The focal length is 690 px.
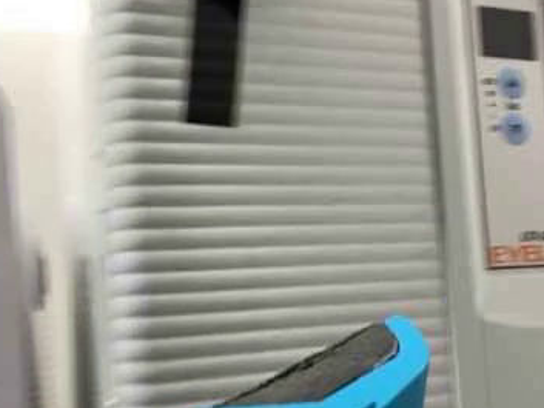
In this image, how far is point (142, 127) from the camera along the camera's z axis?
0.17m

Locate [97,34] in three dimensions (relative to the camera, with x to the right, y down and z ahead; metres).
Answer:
(-0.042, -0.041, 0.173)

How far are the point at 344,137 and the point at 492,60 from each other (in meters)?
0.05

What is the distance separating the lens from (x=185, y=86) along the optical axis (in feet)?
0.57

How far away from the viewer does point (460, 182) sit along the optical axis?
18.9 cm

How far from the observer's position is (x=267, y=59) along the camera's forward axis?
179 millimetres

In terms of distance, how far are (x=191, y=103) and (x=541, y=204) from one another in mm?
102

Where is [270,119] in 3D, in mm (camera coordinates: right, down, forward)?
(0, -21, 177)

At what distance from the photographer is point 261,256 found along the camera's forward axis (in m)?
0.17

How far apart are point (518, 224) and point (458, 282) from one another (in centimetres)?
2.6

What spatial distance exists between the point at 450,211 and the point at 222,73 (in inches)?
2.78

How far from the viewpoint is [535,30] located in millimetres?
203

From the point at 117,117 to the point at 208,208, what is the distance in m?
0.03

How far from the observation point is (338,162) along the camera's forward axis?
18.0 centimetres

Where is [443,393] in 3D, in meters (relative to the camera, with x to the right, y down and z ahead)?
(0.046, 0.051, 0.181)

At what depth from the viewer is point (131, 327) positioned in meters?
0.16

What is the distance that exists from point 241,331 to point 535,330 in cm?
8.4

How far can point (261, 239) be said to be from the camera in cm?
17.2
